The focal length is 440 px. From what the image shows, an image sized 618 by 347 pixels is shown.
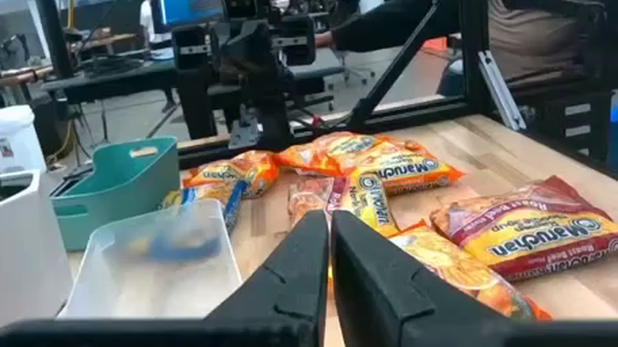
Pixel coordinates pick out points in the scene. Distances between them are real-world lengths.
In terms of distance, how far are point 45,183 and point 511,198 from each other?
432mm

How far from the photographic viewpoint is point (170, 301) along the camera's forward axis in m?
0.41

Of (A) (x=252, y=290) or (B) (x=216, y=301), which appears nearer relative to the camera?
(A) (x=252, y=290)

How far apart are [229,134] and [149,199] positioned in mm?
340

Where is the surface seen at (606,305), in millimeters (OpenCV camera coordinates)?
(212, 94, 326)

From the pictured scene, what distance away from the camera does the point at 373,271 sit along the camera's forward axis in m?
0.07

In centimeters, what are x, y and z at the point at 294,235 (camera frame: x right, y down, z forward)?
(-0.3, 1.3, 9.1)

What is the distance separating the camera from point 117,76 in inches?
42.75

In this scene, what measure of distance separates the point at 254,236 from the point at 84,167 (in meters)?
0.45

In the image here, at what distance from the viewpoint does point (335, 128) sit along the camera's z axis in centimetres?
76.6

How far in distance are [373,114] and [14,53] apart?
503.7cm

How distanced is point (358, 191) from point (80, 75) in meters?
0.97

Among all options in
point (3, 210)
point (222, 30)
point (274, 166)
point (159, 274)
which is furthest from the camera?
point (274, 166)

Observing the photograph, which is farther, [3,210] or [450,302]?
[3,210]

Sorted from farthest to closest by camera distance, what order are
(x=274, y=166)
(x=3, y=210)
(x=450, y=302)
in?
(x=274, y=166) > (x=3, y=210) > (x=450, y=302)

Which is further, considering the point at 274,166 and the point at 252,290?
the point at 274,166

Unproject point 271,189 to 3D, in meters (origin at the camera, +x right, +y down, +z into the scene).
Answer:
(-0.053, 0.021, 0.616)

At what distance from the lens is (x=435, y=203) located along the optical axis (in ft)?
1.65

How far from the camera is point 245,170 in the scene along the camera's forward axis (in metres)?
0.61

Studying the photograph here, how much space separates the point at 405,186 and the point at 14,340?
1.694 feet

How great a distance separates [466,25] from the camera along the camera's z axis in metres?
0.72

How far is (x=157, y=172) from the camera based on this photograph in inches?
22.44

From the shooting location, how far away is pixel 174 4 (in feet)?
3.24
